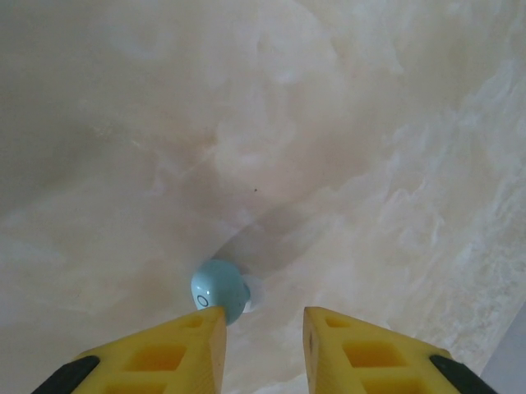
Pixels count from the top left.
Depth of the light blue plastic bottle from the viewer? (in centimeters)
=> 10 centimetres
